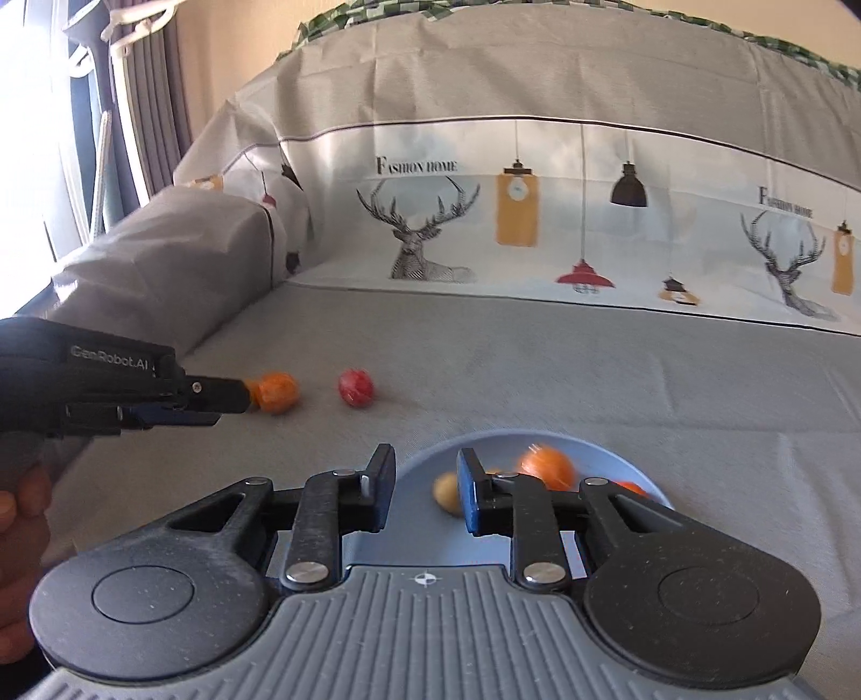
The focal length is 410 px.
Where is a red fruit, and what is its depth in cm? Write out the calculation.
Location: (354, 382)
Edges: (356, 370), (356, 407)
Span in pixels = 407 - 370 = 37 px
True span ~ 3.2 cm
Depth = focal length * true span / span in pixels = 410 * 3.2 / 37 = 35.5 cm
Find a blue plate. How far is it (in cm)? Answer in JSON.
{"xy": [420, 536], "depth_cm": 23.6}
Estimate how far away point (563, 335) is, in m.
0.416
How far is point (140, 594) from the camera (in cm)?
4.2
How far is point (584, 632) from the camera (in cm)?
4.1
